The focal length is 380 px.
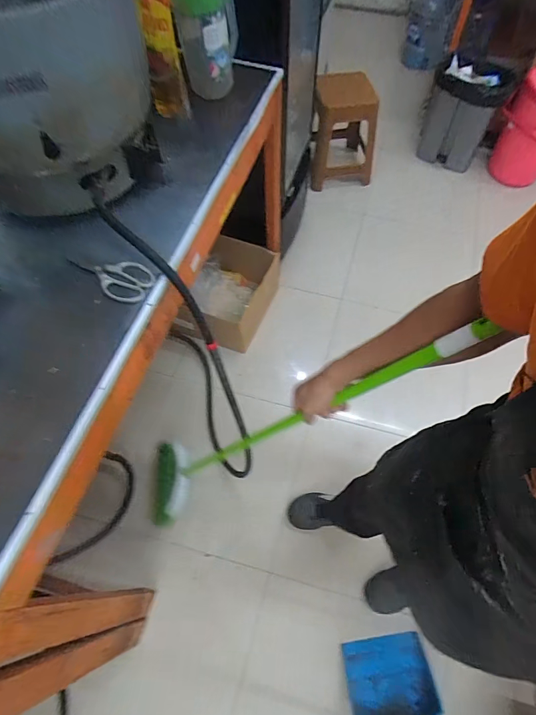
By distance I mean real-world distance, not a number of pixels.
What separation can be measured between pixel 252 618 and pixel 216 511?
0.353 meters

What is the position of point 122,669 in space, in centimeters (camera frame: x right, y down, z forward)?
(-41.2, 89.6, 107.0)

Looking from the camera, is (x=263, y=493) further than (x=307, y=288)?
No

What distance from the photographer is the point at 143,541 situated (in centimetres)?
127.7

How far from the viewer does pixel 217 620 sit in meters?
1.178

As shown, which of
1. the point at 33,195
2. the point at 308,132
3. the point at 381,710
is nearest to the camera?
the point at 33,195

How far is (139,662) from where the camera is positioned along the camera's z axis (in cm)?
108.7

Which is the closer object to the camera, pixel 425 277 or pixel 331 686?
pixel 331 686

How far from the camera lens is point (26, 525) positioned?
0.566m

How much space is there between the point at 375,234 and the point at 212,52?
1.432 meters

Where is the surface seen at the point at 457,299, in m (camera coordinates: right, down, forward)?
(0.250, -0.075, 0.492)

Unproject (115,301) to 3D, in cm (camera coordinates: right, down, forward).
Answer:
(-29.0, -10.4, 76.7)

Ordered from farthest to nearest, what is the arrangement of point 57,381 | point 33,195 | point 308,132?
1. point 308,132
2. point 33,195
3. point 57,381

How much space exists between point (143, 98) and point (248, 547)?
1316mm

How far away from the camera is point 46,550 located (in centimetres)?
64.1

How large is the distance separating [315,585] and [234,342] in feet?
3.133

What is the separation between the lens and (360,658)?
3.650 feet

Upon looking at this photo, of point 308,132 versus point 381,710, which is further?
point 308,132

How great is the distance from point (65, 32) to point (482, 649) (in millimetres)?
1130

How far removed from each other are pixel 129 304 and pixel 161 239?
0.757 ft

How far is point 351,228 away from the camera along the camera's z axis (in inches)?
87.24

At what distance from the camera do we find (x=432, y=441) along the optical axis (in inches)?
25.61

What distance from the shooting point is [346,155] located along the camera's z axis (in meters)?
2.437
